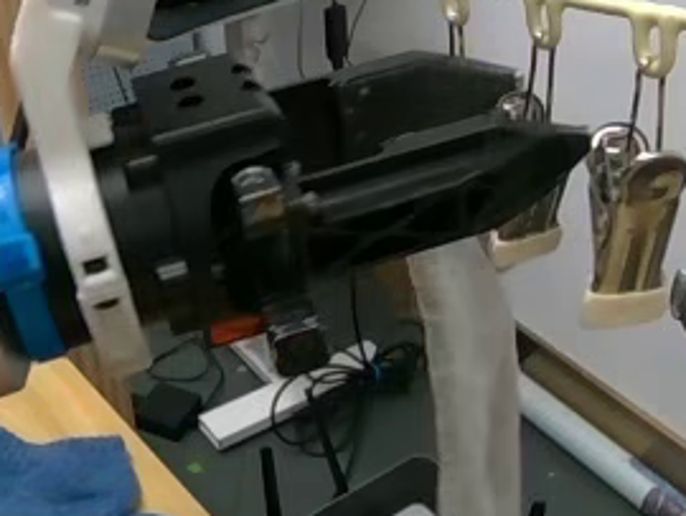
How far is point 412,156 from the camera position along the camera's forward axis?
0.226m

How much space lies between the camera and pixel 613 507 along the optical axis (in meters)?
1.236

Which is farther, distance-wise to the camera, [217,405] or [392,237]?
[217,405]

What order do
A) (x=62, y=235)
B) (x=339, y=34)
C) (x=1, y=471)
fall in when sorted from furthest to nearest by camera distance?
(x=339, y=34), (x=1, y=471), (x=62, y=235)

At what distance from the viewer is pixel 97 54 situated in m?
0.205

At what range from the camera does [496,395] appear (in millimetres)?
268

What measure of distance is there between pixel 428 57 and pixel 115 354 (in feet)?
0.362

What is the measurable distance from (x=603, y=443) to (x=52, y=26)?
1.175m

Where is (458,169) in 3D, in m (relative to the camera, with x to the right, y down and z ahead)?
(0.025, -0.020, 0.224)

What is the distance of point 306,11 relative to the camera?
1093mm

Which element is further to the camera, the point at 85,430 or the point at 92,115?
the point at 85,430

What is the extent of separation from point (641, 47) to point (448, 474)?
13.8 centimetres

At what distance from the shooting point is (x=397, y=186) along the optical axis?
22.2cm

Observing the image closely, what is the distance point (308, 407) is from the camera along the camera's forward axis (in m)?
1.308

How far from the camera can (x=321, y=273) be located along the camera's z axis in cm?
22.8

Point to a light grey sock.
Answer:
(466, 364)

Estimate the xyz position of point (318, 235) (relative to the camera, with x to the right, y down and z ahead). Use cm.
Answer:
(-0.6, -0.5, 22.0)

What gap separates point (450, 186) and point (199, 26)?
2.771 feet
